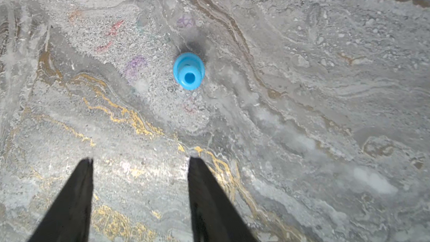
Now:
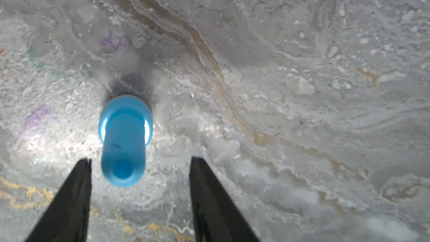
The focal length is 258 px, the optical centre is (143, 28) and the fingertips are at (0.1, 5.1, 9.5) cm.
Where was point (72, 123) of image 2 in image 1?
[154, 68]
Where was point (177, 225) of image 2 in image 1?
[214, 150]
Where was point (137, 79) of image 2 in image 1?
[196, 45]
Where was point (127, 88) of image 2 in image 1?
[189, 50]
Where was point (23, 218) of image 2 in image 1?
[116, 129]
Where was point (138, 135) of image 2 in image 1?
[194, 81]
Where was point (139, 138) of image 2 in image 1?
[195, 82]
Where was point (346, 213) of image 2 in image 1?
[336, 161]
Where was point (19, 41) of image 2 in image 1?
[132, 16]
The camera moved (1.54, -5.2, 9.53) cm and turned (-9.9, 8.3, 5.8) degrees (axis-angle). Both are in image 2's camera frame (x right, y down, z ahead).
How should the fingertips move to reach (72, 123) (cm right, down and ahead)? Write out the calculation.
In image 1: (154, 68)
Lens distortion: small
With the camera's turn undone = (154, 68) rotated by (9.9, -8.3, -5.8) degrees = (118, 24)
Shift in y = 24 − 123 = -99 px
Pixels from centre = 24 − 28 = -4 px
Depth = (focal length × move down − pixels from centre × move ahead) ÷ shift = (258 × (-5.2) − (-4) × 9.53) ÷ (-99) = (-1341.6 − (-38.12)) ÷ (-99) = -1303.48 ÷ (-99) = 13.2 cm
Right of the camera ≈ -3.6 cm
Down from the camera ≈ 4.5 cm
Offset = (right, down, depth) − fingertips = (-3.6, 4.5, 13.2) − (0.1, 5.1, 9.5) = (-3.7, -0.6, 3.7) cm
Is that point where the fingertips would close? no
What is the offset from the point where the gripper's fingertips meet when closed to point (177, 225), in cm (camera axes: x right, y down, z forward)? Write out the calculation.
In image 1: (214, 150)
Lens distortion: small
With the camera's turn undone = (214, 150) rotated by (9.9, -8.3, -5.8) degrees = (181, 91)
Shift in y = 91 − 225 = -134 px
Pixels from centre = 91 − 28 = 63 px
Depth = (focal length × move down − pixels from centre × move ahead) ÷ shift = (258 × (-5.2) − 63 × 9.53) ÷ (-134) = (-1341.6 − 600.39) ÷ (-134) = -1941.99 ÷ (-134) = 14.5 cm
Right of the camera ≈ 2.0 cm
Down from the camera ≈ 10.4 cm
Offset = (right, down, depth) − fingertips = (2.0, 10.4, 14.5) − (0.1, 5.1, 9.5) = (1.9, 5.3, 5.0) cm
Is that point where the fingertips would close? no
